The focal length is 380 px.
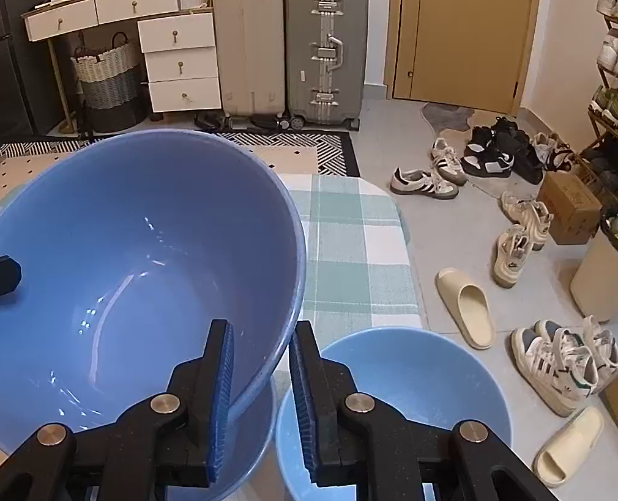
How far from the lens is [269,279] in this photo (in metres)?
0.17

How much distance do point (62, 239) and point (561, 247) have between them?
163.0 cm

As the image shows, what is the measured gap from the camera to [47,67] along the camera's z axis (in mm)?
1648

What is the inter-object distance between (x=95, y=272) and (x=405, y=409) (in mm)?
286

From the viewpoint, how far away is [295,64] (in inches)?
64.25

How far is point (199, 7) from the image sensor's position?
56.57 inches

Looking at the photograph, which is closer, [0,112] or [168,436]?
[168,436]

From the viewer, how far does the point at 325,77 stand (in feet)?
5.48

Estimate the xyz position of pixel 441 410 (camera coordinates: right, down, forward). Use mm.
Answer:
(125, 145, 308)

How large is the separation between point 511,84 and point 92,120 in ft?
8.94

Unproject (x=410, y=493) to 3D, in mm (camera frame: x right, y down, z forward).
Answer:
(20, 43, 56)

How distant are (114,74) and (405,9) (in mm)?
1721

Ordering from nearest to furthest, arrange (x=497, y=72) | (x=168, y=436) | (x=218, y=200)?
(x=168, y=436), (x=218, y=200), (x=497, y=72)

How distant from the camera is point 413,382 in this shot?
1.049 ft

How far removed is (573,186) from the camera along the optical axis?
1311mm

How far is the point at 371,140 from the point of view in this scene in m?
1.82

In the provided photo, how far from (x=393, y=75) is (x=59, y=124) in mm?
2173

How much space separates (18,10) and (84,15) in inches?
20.40

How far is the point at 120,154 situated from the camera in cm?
19.0

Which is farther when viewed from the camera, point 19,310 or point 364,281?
point 364,281

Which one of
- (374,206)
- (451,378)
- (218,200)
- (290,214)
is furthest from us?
(374,206)

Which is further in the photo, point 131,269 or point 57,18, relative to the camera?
point 57,18

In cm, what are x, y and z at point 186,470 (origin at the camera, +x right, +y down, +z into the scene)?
(-2.3, 4.4, 6.3)
